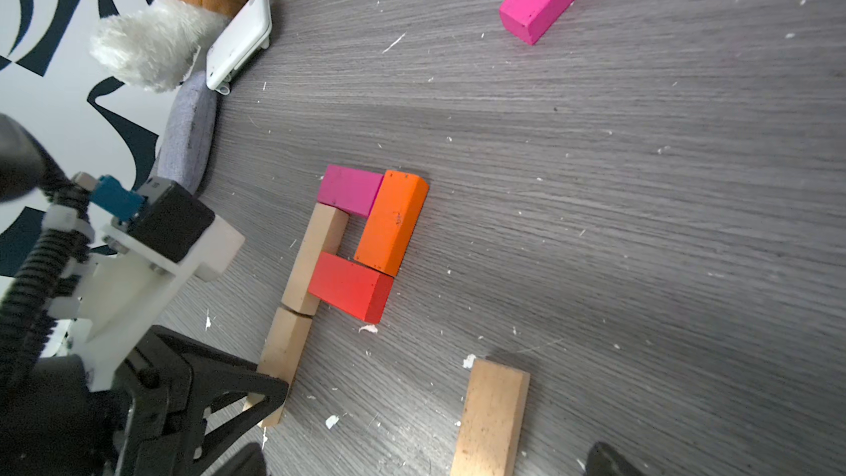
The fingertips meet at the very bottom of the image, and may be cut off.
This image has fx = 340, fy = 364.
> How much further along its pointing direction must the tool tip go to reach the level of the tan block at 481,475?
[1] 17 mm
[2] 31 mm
[2] 31 mm
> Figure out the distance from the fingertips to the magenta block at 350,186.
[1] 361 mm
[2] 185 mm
[2] 185 mm
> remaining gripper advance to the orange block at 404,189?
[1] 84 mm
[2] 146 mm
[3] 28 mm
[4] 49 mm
[2] 146 mm
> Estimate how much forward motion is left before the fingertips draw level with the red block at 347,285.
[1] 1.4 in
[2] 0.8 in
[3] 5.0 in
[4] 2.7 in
[3] 5.0 in
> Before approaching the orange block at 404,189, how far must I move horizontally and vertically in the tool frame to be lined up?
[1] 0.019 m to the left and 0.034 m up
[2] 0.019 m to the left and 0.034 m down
[1] 0.019 m to the left and 0.034 m up
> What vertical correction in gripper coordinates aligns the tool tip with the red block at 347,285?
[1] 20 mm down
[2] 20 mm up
[1] 20 mm down
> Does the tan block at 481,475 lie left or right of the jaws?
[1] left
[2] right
[2] right
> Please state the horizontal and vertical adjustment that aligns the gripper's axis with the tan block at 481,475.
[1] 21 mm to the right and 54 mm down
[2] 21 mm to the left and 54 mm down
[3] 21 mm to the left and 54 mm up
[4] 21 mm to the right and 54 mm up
[1] 21 mm to the right and 54 mm down
